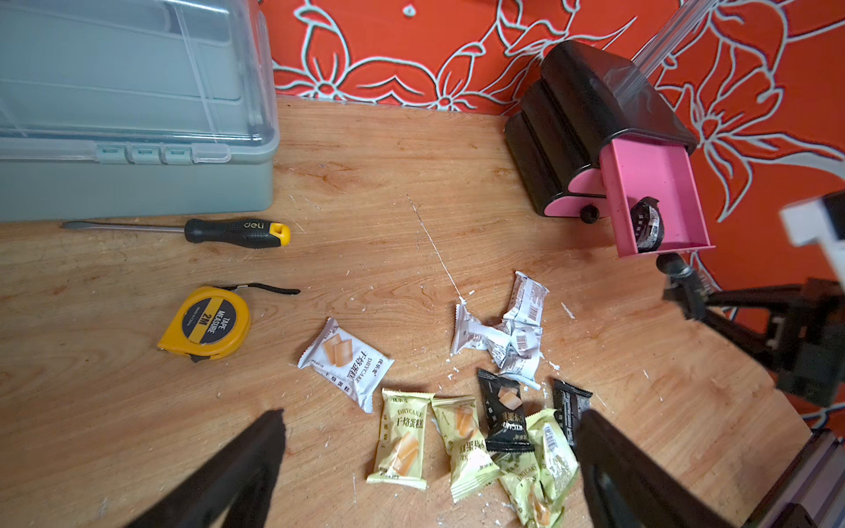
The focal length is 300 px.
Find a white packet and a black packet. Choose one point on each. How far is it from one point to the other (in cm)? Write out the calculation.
White packet: pixel (350, 364), depth ~ 29.5 cm
Black packet: pixel (506, 420), depth ~ 30.7 cm
Offset across the image ~ 16.9 cm
Depth offset = 30.7 - 29.5 = 1.2 cm
Straight-line distance = sqrt(offset across the image**2 + depth offset**2) = sqrt(16.9**2 + 1.2**2) = 16.9 cm
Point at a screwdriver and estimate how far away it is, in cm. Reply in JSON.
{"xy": [253, 233], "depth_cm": 31.9}
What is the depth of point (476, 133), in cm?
58.6
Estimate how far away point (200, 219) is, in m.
0.31
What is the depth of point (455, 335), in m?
0.36
